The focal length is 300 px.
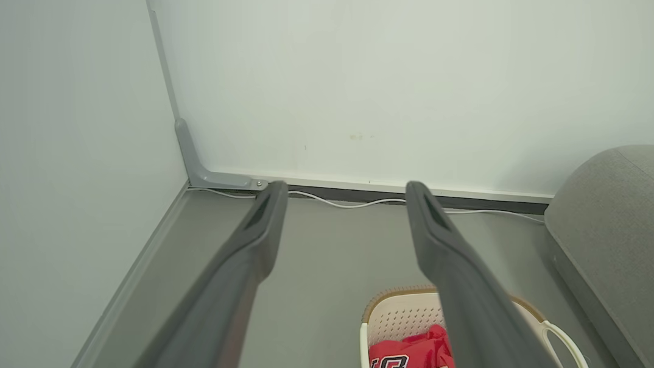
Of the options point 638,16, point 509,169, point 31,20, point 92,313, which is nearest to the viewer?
point 31,20

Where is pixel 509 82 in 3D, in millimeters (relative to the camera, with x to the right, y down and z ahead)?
(381, -212, 595)

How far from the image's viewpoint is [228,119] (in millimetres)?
661

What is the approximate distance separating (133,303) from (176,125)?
35.2 cm

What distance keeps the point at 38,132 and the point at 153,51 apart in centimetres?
27.2

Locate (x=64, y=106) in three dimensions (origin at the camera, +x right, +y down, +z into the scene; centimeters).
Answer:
(-32.1, -9.5, 35.7)

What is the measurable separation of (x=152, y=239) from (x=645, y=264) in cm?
83.5

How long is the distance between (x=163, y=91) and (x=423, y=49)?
1.679ft

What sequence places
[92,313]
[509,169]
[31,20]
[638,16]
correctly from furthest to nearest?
1. [509,169]
2. [638,16]
3. [92,313]
4. [31,20]

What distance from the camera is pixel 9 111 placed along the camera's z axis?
289 mm

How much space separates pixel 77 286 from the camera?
1.307 ft

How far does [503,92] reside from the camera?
0.609 metres

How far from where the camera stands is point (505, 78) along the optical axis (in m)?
0.591

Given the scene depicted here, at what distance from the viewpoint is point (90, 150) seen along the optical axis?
0.407 metres

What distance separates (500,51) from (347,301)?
0.571 m

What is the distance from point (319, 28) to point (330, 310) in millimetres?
525

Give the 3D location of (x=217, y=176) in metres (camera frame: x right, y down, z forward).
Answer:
(-0.265, -0.017, 0.728)

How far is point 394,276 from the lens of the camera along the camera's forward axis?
2.031 feet

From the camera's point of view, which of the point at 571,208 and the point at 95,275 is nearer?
the point at 95,275

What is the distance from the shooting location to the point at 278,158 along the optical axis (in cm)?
72.5

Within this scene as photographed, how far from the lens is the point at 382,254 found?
2.173 feet

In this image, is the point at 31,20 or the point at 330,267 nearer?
the point at 31,20

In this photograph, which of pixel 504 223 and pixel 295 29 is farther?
pixel 504 223
